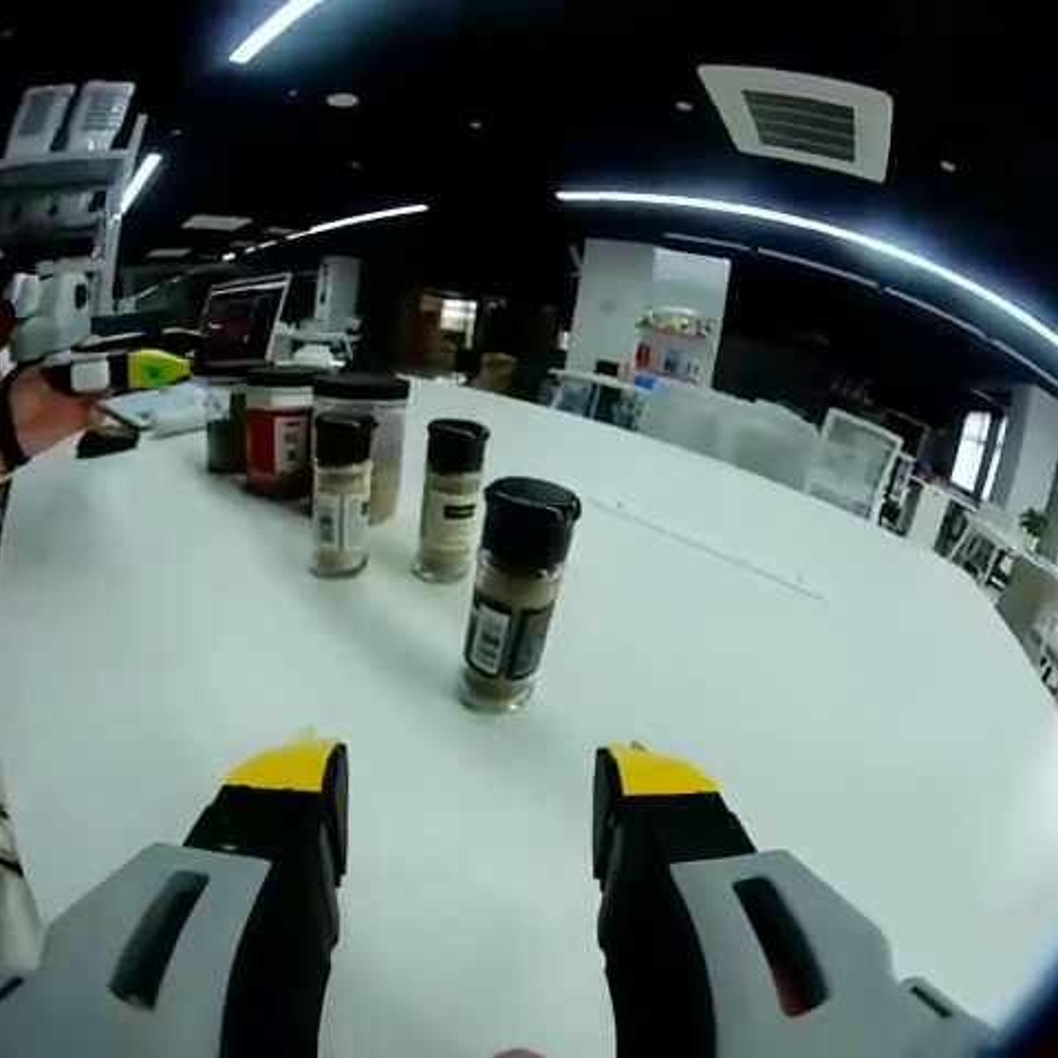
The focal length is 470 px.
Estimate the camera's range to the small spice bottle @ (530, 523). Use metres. approx. 0.178 m
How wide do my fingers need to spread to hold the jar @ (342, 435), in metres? approx. 0.035 m
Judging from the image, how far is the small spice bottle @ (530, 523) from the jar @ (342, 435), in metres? approx. 0.150 m
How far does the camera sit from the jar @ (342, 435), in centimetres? approx. 27.3 cm
